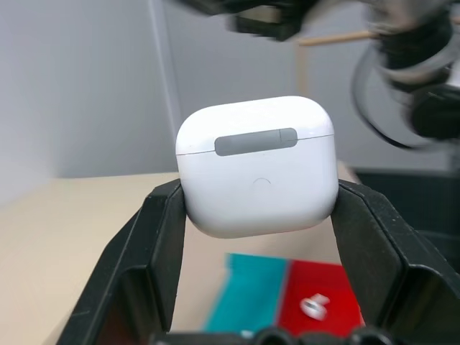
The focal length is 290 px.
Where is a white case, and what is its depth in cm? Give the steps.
Position in the image: (266, 180)
Endpoints: (180, 176), (335, 158)
Apparent span = sqrt((335 - 180)^2 + (176 - 158)^2) = 156 px
Real span ≈ 4.9 cm
Distance = focal length * real span / apparent span = 290 * 4.9 / 156 = 9.1 cm
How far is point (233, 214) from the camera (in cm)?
8.9
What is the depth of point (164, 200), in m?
0.085
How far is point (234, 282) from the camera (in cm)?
31.8
